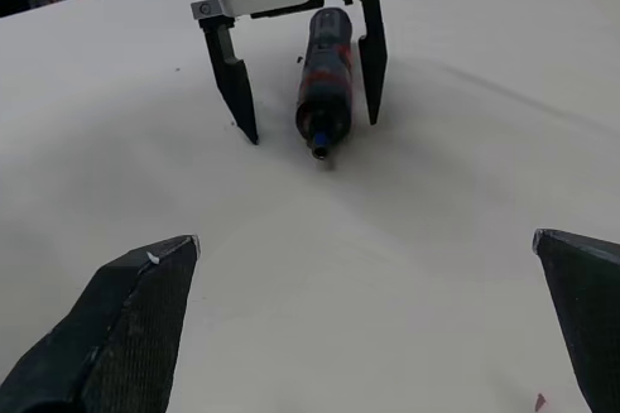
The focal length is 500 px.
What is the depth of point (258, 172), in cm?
28.9
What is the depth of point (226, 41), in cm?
28.4
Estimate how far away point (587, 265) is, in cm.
8.3
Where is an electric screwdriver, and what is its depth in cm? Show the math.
Pixel: (325, 96)
Edges: (301, 82), (352, 85)
Apparent span = √((352 - 301)² + (85 - 82)²) = 51 px
Actual span ≈ 3.0 cm
Depth = focal length × actual span / apparent span = 500 × 3.0 / 51 = 29.4 cm
